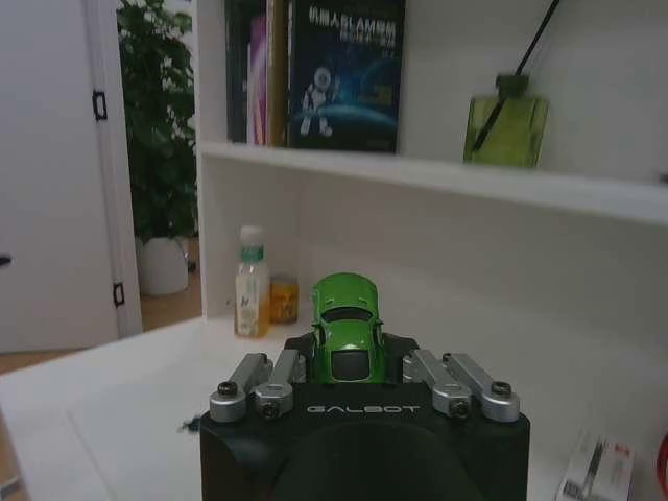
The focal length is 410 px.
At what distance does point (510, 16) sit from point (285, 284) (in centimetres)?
55.6

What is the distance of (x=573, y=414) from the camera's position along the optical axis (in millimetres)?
572

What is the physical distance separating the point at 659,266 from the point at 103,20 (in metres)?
2.08

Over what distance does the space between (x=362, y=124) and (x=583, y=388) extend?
1.647ft

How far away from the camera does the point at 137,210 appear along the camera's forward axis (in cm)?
245.7

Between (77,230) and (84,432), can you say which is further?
(77,230)

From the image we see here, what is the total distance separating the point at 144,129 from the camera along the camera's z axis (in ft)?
7.33

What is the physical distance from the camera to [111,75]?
5.867ft

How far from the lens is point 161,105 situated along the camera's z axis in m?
2.42

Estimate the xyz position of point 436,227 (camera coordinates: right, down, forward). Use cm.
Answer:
(18.0, -4.5, 68.0)

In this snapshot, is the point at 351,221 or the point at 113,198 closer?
the point at 351,221

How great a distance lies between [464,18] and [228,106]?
412 millimetres

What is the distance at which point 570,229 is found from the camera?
536 millimetres

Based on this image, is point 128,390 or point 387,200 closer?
point 128,390

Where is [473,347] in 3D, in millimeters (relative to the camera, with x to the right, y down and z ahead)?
(236, 152, 667)

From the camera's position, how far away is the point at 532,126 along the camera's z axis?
51.2 centimetres

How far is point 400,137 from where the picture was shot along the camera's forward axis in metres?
0.69

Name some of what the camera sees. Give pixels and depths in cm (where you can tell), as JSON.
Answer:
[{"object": "bottle", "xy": [249, 296], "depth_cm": 72.5}, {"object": "toy car", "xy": [347, 335]}]
